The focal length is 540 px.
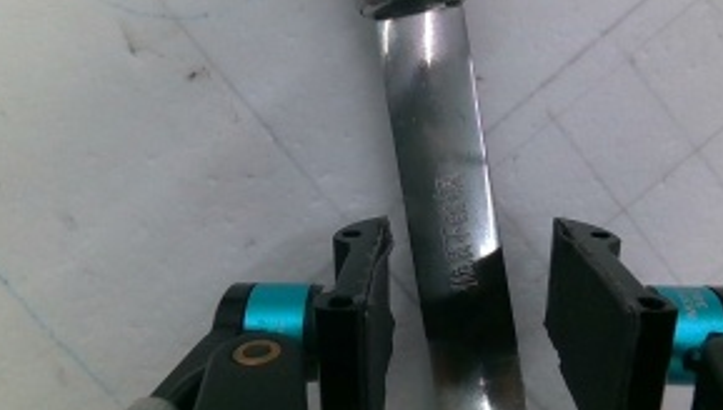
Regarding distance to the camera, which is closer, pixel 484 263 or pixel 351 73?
pixel 484 263

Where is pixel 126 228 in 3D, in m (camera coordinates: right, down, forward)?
(-0.049, 0.005, 0.120)

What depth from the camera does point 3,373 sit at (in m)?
0.124

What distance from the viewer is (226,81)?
11.7cm

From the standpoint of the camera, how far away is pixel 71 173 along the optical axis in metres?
0.121

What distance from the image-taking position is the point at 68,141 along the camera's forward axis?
12.0cm

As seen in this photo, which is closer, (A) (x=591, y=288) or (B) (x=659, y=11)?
(A) (x=591, y=288)

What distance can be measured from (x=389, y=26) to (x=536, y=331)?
6.9 centimetres

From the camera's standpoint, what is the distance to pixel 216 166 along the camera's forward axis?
4.63 inches

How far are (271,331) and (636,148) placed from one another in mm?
82

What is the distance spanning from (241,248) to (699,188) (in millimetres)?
97

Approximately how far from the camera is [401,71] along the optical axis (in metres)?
0.105

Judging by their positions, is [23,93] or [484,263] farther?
[23,93]

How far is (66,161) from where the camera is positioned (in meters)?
0.121

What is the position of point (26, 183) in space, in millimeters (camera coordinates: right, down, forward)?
(-70, -4, 122)

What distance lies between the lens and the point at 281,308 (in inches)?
3.15

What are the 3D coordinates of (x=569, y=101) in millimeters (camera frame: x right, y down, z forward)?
(43, -21, 110)

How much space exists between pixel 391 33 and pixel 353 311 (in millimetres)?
60

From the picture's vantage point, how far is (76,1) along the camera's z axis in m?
0.119

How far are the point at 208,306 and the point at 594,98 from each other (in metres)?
0.092

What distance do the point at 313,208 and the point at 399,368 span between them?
0.039 metres
